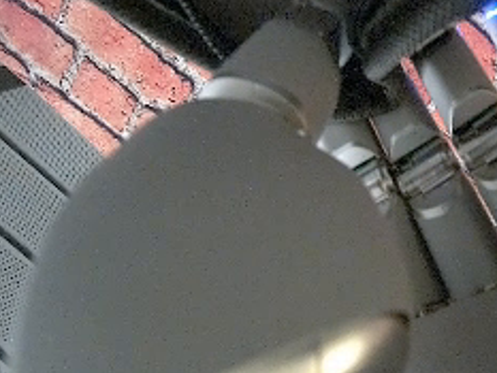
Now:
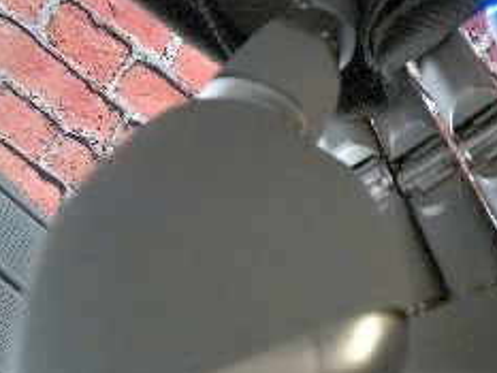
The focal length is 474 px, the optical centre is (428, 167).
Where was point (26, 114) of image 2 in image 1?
[107, 86]
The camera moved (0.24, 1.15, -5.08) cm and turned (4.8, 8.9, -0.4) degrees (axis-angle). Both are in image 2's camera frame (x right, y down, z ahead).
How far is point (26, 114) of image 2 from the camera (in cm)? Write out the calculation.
Same point in image 1: (107, 86)
Lens distortion: small, but non-square pixels can throw off triangulation
Depth by eye ≈ 61.0 cm
